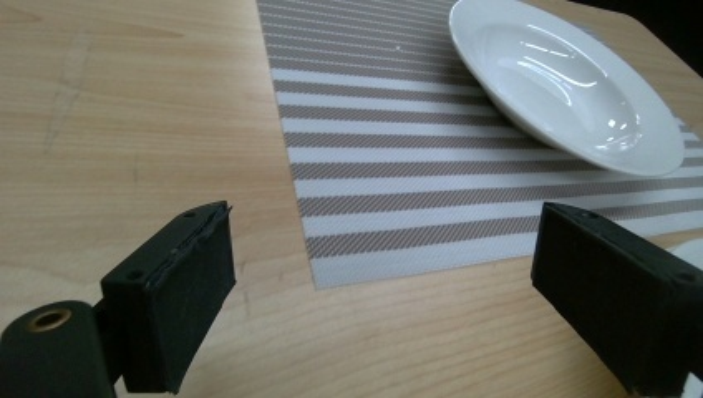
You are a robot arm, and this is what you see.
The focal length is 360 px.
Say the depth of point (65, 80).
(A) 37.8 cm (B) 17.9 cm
B
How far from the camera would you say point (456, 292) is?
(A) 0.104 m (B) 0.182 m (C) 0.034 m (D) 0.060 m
B
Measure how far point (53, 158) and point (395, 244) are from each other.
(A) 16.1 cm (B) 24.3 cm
A
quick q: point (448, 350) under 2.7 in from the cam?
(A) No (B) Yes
A
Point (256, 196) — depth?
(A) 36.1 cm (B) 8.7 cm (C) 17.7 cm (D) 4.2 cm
C
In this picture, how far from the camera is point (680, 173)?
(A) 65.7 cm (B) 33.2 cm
B
